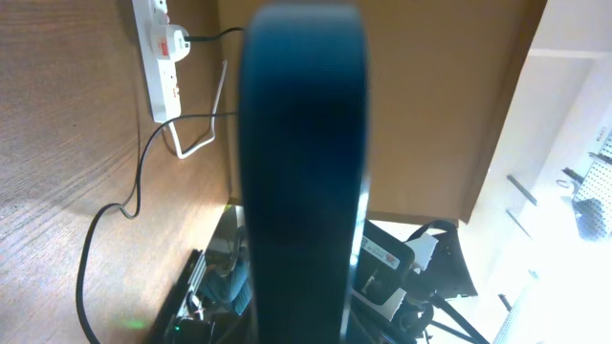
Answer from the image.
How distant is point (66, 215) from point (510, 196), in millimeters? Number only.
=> 2909
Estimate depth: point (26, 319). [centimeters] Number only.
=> 29.4
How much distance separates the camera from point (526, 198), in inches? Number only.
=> 97.8
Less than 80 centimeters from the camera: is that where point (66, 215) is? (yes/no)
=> Yes
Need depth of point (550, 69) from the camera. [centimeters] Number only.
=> 203.0
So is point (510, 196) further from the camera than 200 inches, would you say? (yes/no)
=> No
